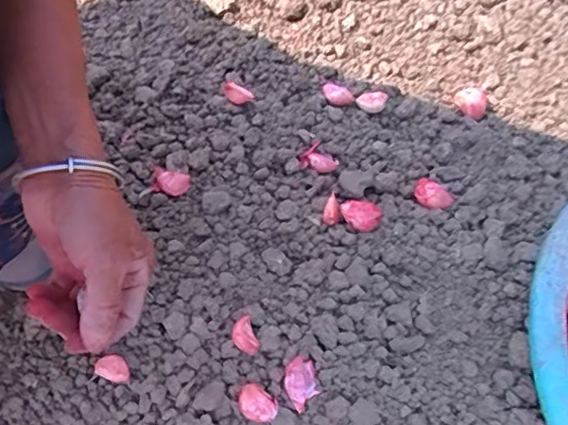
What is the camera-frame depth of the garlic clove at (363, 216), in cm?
48.0
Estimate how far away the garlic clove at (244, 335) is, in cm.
45.0
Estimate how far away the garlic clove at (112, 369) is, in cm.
44.1
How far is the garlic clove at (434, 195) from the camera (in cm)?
49.7
